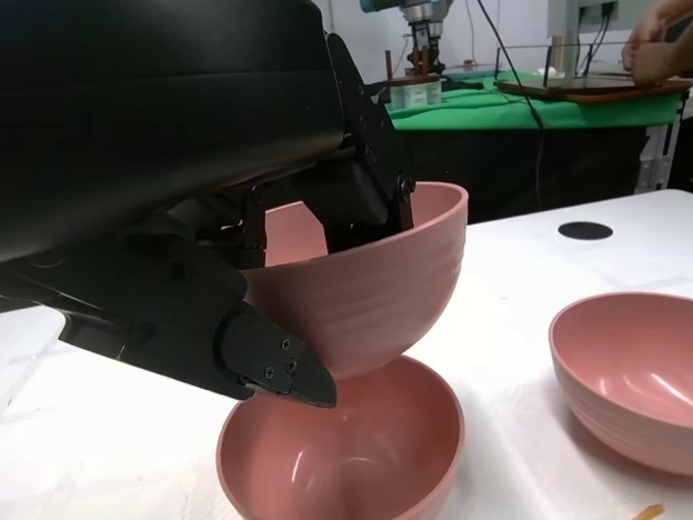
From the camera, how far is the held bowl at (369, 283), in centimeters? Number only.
12.8

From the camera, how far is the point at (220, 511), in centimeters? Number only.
24.0

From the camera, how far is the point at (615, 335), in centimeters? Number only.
28.6

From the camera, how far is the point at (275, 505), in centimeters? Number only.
22.1

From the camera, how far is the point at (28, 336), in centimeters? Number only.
44.7

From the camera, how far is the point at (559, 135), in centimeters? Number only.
86.0

